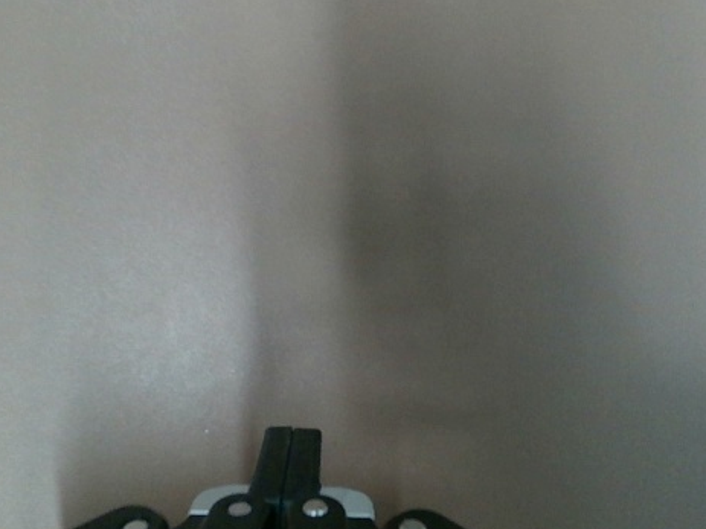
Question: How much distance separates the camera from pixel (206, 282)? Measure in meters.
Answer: Pixel (206, 282) sits about 0.300 meters away.

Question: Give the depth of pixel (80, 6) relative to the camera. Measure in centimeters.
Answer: Pixel (80, 6) sits about 28.7 centimeters away.

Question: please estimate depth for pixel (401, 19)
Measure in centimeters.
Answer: That's 30.7 centimeters.

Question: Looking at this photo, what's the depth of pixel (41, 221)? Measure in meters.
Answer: About 0.290 meters.

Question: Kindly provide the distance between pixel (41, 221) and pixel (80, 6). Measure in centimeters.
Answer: ~11.1 centimeters

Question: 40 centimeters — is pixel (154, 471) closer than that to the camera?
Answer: Yes.

